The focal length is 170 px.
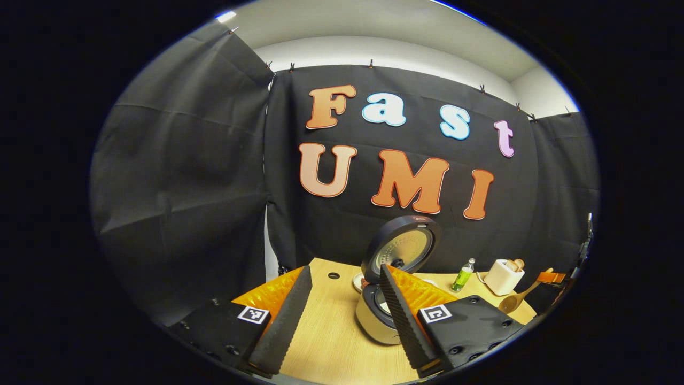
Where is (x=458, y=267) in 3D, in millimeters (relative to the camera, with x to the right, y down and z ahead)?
(726, 508, 787)

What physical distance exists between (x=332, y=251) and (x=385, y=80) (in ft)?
4.077

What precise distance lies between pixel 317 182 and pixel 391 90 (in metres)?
0.766

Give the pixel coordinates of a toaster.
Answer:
(504,276)

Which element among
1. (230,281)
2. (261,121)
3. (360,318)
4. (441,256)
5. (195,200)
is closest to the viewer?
(360,318)

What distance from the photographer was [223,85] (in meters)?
0.508

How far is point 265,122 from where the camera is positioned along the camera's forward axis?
958 millimetres

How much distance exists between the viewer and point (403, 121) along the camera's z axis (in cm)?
80.4

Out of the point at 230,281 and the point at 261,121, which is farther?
the point at 261,121

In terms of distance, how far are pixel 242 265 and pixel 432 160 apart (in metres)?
1.254

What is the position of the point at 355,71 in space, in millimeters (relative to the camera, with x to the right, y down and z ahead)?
(87, -906, 829)

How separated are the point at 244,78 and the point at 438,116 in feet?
3.731

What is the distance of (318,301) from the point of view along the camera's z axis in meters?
0.532

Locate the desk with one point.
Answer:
[331, 342]

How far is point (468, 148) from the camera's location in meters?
0.736

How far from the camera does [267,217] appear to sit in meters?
1.048

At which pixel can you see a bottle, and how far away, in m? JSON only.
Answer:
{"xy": [463, 275], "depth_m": 0.556}

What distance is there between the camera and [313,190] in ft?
3.139

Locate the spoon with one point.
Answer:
[521, 296]

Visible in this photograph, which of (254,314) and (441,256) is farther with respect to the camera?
(441,256)

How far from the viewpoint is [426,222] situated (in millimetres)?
400

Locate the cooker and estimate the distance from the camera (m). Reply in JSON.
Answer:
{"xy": [382, 315], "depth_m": 0.315}
